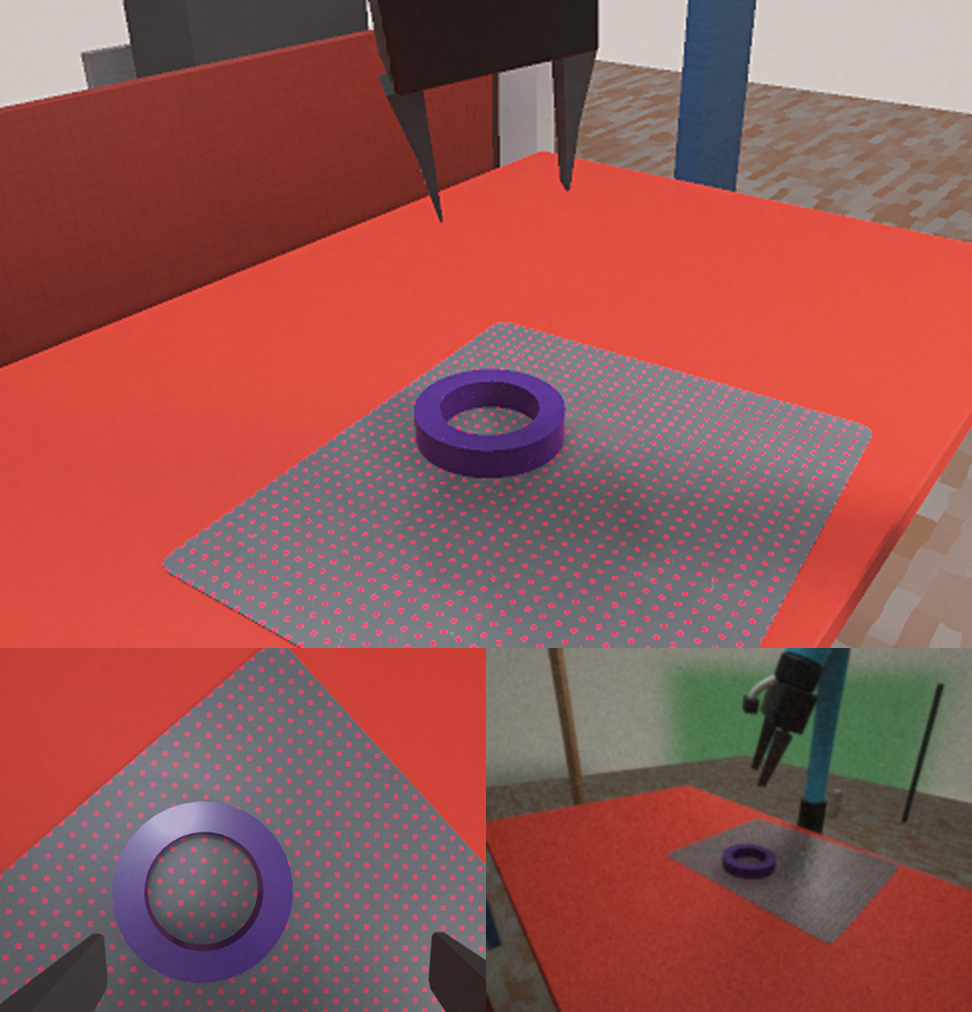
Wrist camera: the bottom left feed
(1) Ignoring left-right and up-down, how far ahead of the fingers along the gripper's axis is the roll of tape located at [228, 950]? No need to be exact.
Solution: 15cm
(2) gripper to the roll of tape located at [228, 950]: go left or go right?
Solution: left
